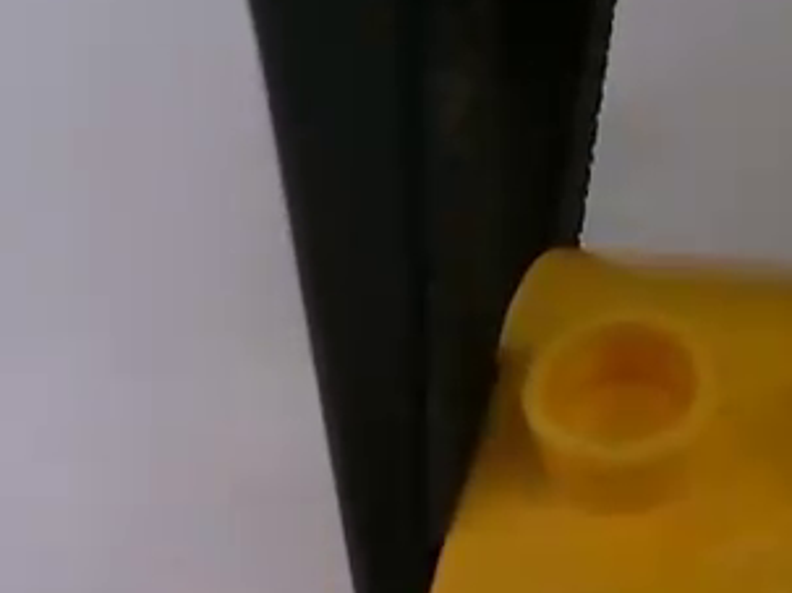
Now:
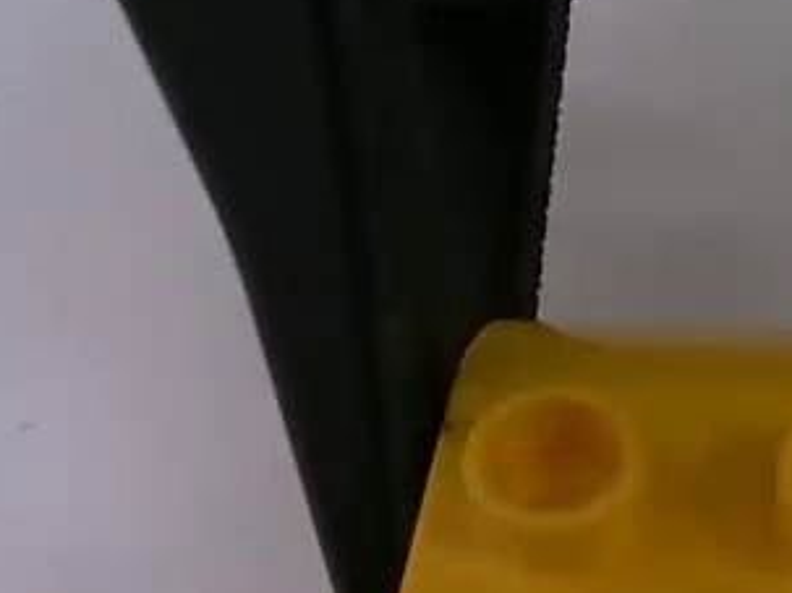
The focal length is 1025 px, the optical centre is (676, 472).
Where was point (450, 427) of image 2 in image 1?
moved
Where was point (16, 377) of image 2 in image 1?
out of view
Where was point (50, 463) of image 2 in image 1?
out of view
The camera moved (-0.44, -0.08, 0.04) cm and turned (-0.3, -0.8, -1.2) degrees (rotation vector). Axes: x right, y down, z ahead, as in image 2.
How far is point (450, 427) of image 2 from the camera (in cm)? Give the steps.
In image 1: it moved, so can't triangulate
Estimated depth ≈ 6.7 cm
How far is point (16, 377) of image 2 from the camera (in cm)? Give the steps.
In image 1: out of view, so can't triangulate
Estimated depth ≈ 13.4 cm
